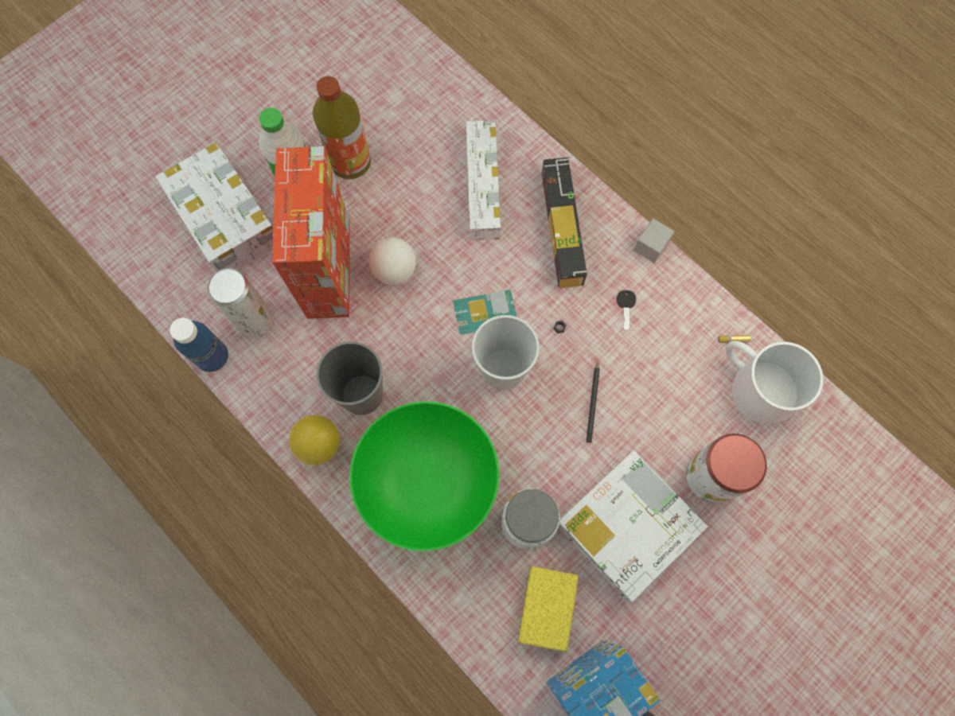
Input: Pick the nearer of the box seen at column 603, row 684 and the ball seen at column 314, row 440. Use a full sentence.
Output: Of the two, the box seen at column 603, row 684 and the ball seen at column 314, row 440, the one nearest the camera is the box.
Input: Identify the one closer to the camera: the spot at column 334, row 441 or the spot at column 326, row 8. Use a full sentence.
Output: Looking at the spot at column 334, row 441 and the spot at column 326, row 8, what sits nearer the lens is the spot at column 334, row 441.
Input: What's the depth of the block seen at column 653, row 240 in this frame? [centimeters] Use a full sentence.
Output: The depth at the block seen at column 653, row 240 is 113.9 cm.
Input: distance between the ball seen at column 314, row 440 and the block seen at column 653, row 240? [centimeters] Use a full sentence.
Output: From the ball seen at column 314, row 440 to the block seen at column 653, row 240 it is 54.6 cm.
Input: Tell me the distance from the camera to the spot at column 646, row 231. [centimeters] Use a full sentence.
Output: The depth of the spot at column 646, row 231 is 114.3 cm.
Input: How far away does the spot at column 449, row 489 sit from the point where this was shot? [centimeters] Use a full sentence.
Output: Seen from the camera, the spot at column 449, row 489 lies at a depth of 107.3 cm.
